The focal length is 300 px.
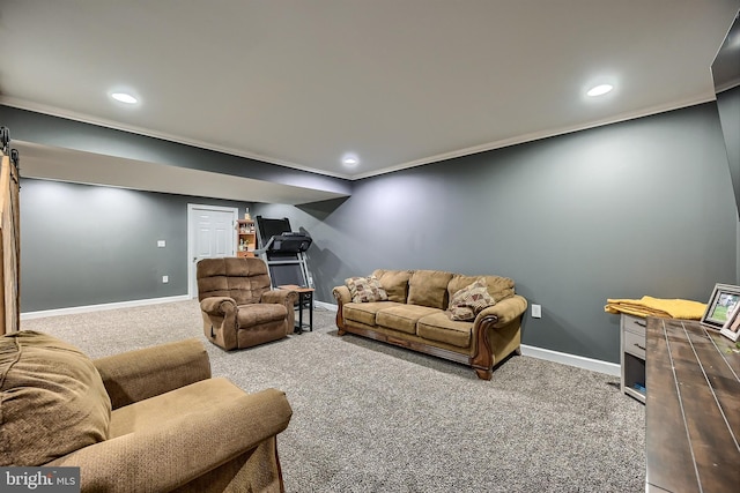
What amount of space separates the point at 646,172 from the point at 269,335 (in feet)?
13.3

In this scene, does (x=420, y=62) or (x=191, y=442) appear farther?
(x=420, y=62)

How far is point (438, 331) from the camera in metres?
2.95

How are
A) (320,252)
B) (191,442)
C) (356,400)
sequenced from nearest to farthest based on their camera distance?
(191,442), (356,400), (320,252)

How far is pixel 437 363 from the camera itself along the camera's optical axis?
9.92 feet

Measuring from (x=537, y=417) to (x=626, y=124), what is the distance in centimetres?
260

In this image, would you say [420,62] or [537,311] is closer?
[420,62]

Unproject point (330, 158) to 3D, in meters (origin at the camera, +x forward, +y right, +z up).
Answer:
(4.04, -0.53, 1.17)

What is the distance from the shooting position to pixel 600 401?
2279 millimetres

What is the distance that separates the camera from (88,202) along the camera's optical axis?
513 cm

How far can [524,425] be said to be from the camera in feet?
6.51

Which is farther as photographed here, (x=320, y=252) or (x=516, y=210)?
(x=320, y=252)

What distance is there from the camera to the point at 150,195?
5820mm

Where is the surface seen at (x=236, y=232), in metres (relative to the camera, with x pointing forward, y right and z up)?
(7.05, -3.10, 0.32)

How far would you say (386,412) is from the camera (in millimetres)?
2143

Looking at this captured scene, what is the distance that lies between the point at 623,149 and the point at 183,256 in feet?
23.5

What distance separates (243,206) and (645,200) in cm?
722

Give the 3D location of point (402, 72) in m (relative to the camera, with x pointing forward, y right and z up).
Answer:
(2.03, 0.22, 1.17)

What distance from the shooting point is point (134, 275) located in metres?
5.65

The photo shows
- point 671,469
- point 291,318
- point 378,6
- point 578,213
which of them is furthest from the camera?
point 291,318

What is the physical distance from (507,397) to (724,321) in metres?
1.35

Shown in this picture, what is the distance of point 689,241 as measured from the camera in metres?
2.44

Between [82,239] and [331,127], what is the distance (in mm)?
4985
